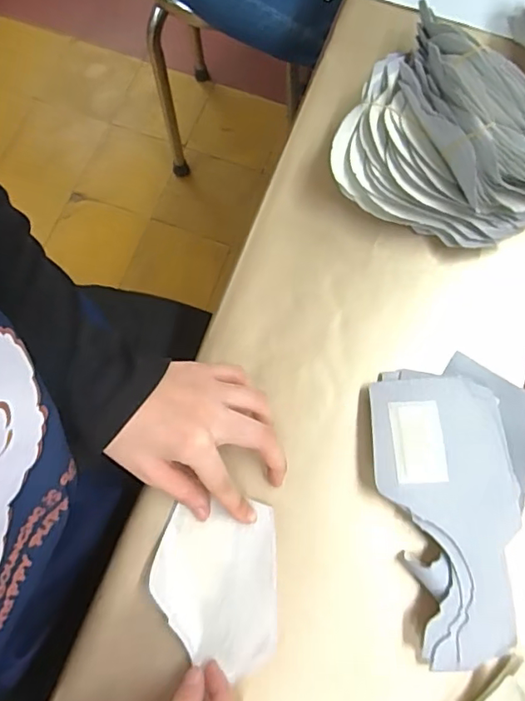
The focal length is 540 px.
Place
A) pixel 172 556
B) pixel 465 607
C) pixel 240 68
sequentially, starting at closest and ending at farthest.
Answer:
pixel 465 607
pixel 172 556
pixel 240 68

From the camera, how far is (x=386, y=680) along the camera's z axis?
0.376 m

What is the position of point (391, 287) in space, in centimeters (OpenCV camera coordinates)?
(10.4, -5.1, 42.6)

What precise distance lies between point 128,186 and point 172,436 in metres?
0.988

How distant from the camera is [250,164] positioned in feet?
3.897

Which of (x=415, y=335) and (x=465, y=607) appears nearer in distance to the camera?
(x=465, y=607)

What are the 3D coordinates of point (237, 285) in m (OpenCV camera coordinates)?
(-0.020, -0.053, 0.435)

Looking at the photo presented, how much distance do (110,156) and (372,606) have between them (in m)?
1.122

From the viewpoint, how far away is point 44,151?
123.6 cm

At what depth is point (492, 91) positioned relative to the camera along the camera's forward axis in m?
0.378

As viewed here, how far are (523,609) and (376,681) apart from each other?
11.0cm

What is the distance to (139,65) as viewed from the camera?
1214 millimetres

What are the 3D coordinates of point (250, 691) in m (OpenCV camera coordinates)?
(-0.007, 0.222, 0.379)

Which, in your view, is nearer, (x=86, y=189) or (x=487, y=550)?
(x=487, y=550)

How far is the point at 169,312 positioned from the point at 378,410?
0.902 feet

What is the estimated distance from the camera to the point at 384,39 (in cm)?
46.7

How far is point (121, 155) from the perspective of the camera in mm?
1216

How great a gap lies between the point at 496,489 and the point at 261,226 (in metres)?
0.266

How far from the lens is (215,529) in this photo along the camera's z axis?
0.395 m

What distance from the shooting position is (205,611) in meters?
0.385

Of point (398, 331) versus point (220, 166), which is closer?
point (398, 331)

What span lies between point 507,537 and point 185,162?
3.437 feet

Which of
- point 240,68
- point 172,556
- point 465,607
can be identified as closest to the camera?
point 465,607
